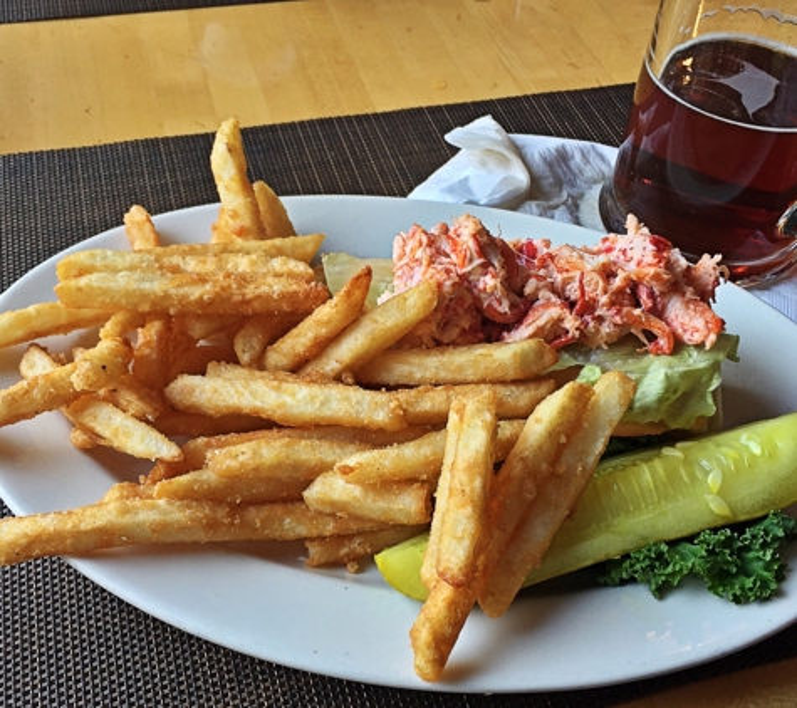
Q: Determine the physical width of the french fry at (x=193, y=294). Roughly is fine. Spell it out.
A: Thirteen millimetres.
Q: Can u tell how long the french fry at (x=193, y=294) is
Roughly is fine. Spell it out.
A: Ninety-three millimetres.
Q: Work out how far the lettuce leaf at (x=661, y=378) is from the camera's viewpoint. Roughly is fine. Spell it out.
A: Four hundred eighty-two millimetres.
